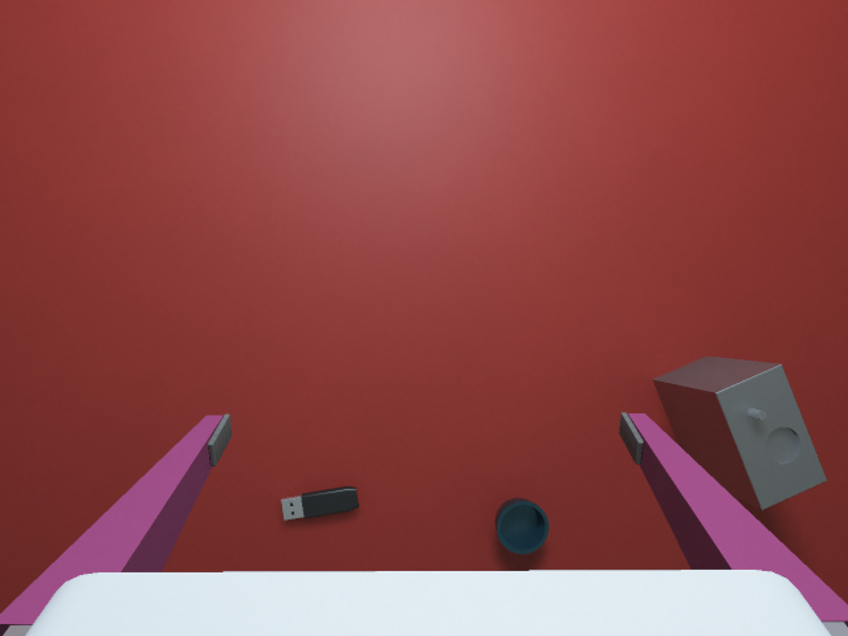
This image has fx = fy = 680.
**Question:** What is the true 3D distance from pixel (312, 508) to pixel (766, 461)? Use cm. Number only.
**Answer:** 25

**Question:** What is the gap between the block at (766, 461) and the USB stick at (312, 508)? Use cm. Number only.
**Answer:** 19

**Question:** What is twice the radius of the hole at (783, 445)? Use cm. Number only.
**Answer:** 2

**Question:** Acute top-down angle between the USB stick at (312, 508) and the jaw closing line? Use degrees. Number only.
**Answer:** 8

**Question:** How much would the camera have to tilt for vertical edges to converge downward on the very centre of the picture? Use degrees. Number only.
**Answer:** 5

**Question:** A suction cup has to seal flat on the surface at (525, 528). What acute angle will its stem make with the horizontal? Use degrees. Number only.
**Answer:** 89

